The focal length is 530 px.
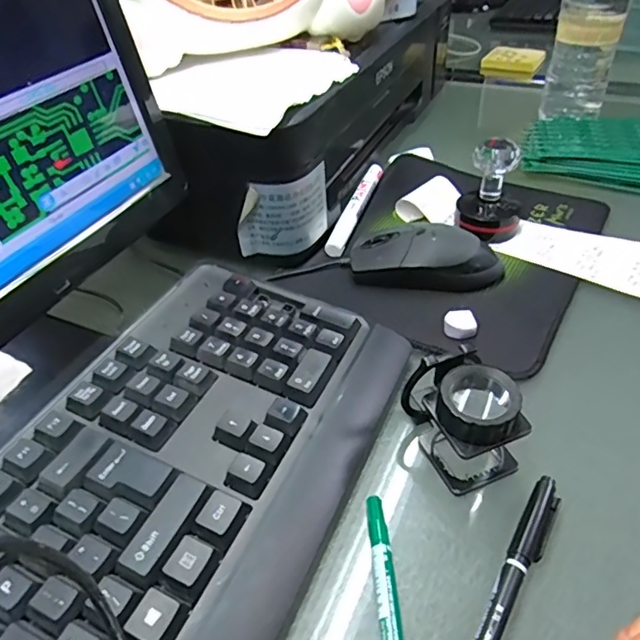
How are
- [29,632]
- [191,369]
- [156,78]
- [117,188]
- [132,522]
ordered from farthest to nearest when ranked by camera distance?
[156,78] → [117,188] → [191,369] → [132,522] → [29,632]

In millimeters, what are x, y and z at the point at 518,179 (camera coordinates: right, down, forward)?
(199, -140, 534)

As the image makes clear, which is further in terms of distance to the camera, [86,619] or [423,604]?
[423,604]

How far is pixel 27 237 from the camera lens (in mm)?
293

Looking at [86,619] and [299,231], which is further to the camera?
[299,231]

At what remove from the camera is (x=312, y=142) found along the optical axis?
0.387m

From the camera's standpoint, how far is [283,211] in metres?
0.396

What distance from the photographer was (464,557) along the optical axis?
0.825ft

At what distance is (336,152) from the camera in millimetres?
603

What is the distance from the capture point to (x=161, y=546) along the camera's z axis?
22.9 centimetres

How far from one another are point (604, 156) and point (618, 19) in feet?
0.452

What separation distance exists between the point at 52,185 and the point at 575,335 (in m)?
0.338

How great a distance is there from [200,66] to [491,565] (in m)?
0.402

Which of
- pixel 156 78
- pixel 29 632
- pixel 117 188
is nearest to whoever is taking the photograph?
pixel 29 632

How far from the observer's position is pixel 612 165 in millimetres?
508

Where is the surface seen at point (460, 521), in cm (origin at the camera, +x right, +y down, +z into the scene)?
(7.0, 10.0, 26.5)

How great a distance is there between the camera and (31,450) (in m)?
0.258

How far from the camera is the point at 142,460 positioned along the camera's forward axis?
0.850ft

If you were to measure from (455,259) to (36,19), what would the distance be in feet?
1.605

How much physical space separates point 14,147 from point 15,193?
0.92 inches

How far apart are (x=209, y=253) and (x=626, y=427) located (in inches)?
12.55

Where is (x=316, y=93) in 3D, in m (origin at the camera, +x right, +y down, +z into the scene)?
(-0.003, -0.163, 0.385)

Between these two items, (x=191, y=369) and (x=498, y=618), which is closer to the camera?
(x=498, y=618)
